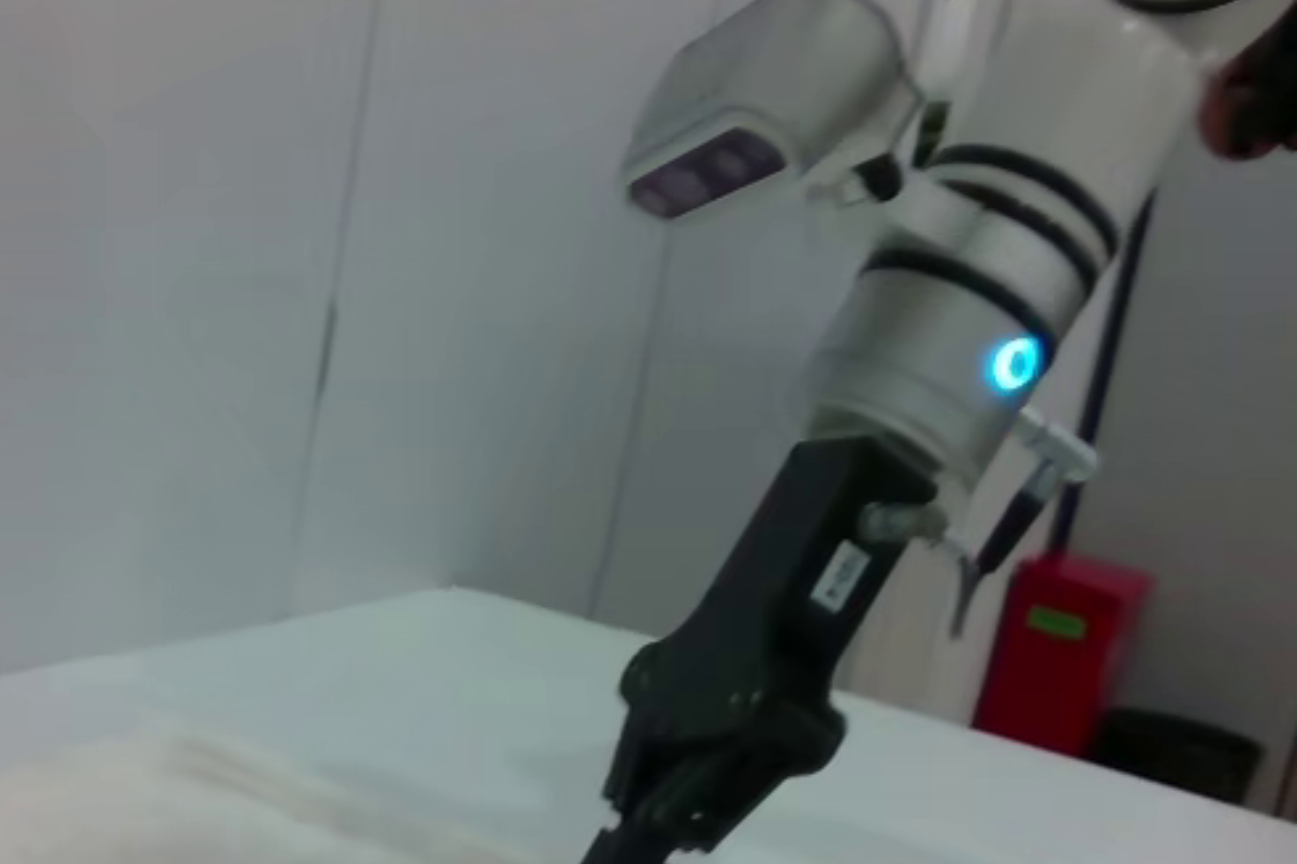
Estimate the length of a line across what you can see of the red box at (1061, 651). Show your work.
Actual size ≈ 19.2 cm
Endpoints: (1000, 633), (1119, 669)
Apparent size = √((1119 − 1000)² + (669 − 633)²) = 124 px
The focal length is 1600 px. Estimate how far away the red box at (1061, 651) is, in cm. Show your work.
Depth = focal length × actual size / apparent size = 1600 × 19.2 / 124 = 247.7 cm
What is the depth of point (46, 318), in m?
0.598
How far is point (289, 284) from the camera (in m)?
0.719
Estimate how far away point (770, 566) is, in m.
0.393
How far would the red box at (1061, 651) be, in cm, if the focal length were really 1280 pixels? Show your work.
Depth = focal length × actual size / apparent size = 1280 × 19.2 / 124 = 198.2 cm
